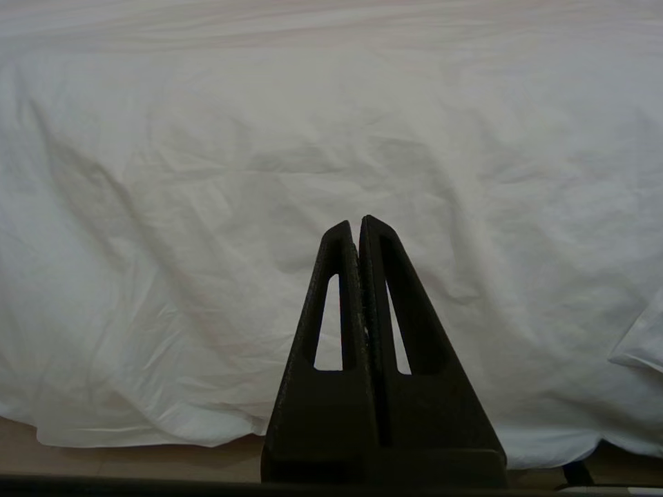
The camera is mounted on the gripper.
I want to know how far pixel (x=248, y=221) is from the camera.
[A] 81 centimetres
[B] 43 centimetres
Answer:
[B]
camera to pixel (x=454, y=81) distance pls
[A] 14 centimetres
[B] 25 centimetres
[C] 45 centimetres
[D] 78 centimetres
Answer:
[C]
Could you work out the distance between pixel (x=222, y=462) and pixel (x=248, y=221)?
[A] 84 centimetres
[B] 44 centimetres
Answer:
[B]
